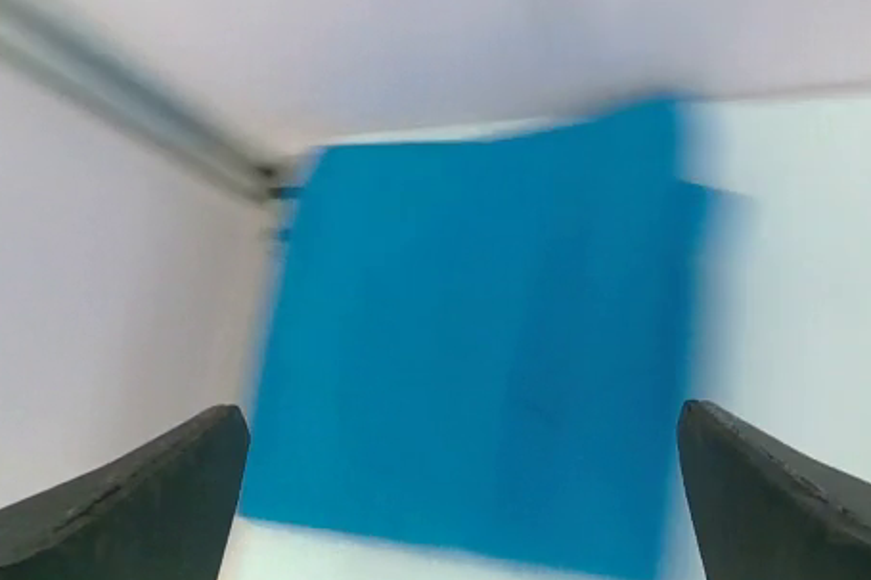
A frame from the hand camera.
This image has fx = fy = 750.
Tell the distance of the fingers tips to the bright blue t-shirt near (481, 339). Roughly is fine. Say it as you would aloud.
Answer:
twenty-one centimetres
